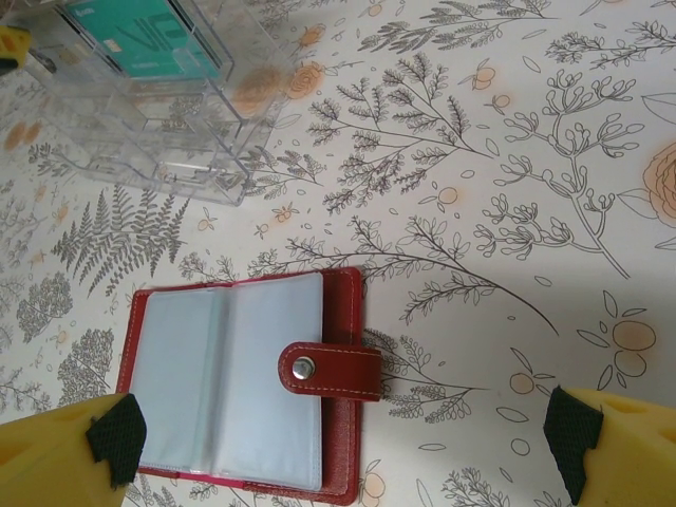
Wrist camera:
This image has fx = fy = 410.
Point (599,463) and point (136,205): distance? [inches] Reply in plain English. The distance of point (599,463) from point (136,205) is about 12.6 inches.
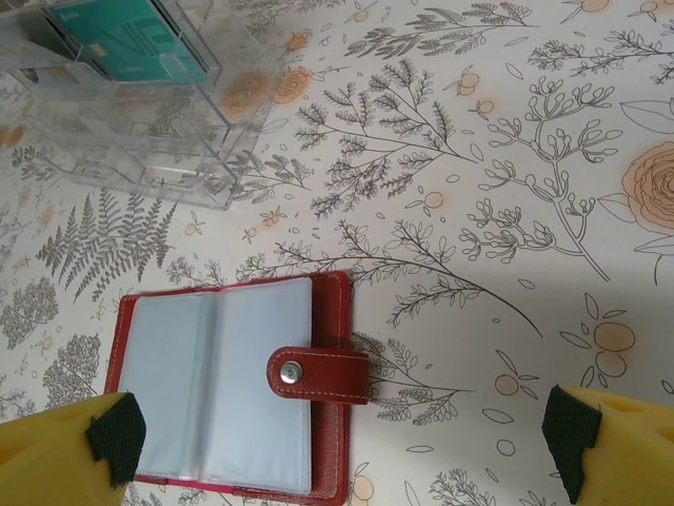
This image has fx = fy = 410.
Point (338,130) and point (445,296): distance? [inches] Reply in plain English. The distance of point (338,130) from point (445,296) is about 4.7 inches.
